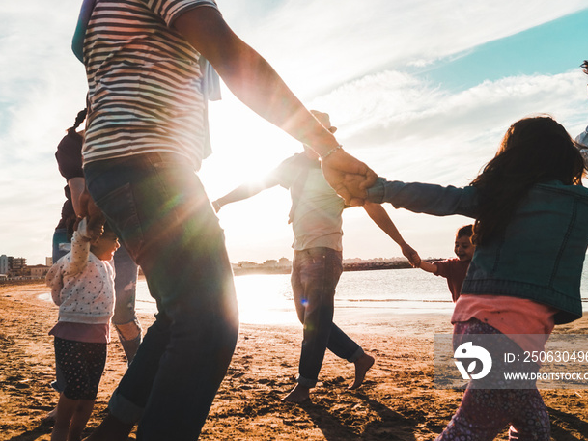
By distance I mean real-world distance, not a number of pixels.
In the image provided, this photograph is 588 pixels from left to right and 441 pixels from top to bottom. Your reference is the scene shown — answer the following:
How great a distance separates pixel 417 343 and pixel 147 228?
6913 mm

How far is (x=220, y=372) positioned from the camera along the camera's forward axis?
1.28 m

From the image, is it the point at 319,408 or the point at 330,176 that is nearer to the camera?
the point at 330,176

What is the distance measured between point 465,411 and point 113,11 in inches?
74.4

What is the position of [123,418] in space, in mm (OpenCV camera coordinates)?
(-558, 645, 1431)

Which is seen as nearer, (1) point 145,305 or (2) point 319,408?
(2) point 319,408

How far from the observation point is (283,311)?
53.2 feet

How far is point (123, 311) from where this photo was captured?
10.9ft

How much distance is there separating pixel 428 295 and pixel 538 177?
2185 centimetres

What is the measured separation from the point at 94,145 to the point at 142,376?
0.77 meters

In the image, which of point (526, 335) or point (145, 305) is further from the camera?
point (145, 305)

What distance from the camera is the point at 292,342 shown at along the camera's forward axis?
7.18m

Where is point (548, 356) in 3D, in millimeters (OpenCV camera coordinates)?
(3104, 1660, 5496)

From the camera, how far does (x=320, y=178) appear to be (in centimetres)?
381

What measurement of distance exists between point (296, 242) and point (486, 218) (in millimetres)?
2126

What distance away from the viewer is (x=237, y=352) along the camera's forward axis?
590 cm

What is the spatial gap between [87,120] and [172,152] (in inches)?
14.4

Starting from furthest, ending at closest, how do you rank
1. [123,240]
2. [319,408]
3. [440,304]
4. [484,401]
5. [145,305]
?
[145,305] → [440,304] → [319,408] → [484,401] → [123,240]

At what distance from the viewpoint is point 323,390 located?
3879 mm

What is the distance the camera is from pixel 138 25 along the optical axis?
1345mm

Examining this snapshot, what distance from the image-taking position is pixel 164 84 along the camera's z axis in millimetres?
1386

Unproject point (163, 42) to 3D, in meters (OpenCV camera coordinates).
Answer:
(-0.41, -0.56, 1.38)

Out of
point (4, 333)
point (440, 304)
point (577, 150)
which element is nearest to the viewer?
point (577, 150)
